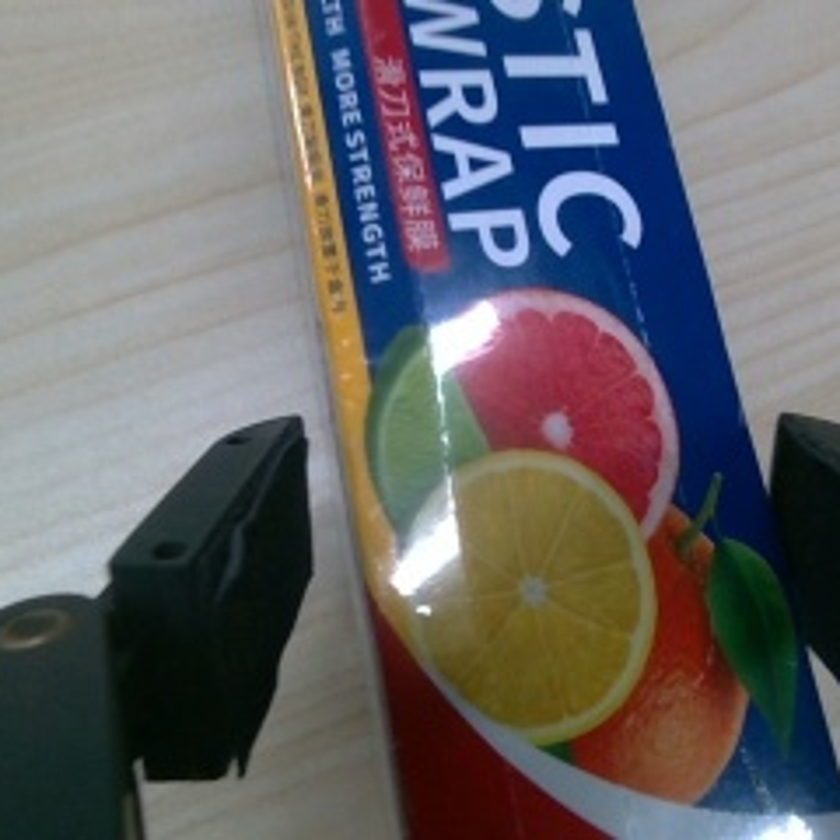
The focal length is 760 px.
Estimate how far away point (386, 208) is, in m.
0.09
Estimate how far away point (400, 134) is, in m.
0.09
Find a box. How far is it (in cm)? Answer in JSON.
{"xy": [603, 705], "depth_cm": 8.1}
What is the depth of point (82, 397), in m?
0.13
